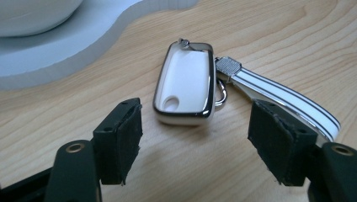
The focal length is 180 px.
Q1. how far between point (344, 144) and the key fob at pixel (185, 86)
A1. 115 mm

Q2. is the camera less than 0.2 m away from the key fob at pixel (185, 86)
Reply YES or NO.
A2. YES

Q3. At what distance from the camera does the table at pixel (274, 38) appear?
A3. 175 mm

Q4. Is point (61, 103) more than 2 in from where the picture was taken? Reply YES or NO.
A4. YES

